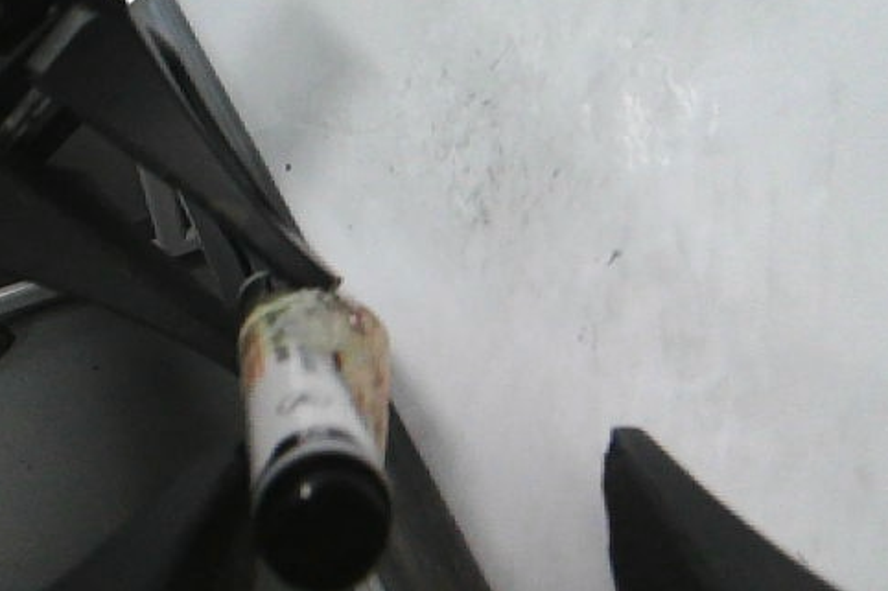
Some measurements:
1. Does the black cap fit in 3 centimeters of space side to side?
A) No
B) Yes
B
